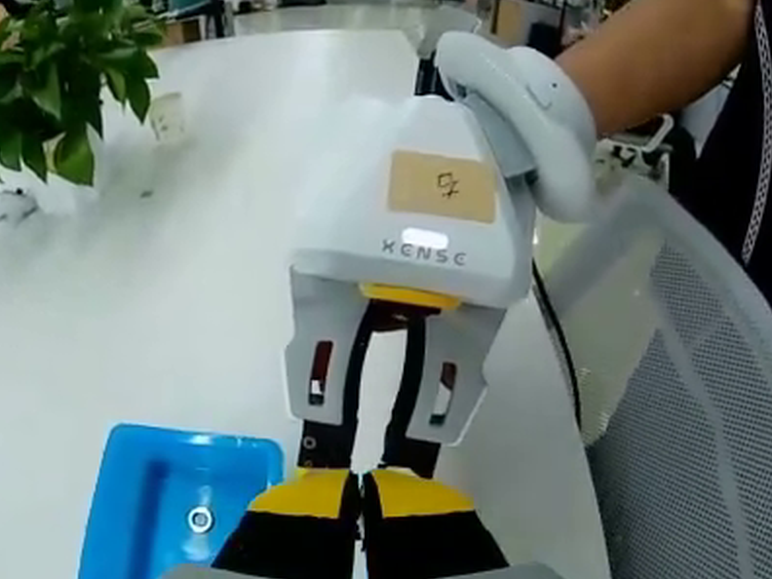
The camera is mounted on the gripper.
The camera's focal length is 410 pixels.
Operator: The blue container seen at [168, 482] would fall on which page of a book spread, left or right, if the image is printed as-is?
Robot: left
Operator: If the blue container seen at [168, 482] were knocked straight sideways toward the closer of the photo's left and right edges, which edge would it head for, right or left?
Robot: left
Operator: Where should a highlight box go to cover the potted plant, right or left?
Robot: left
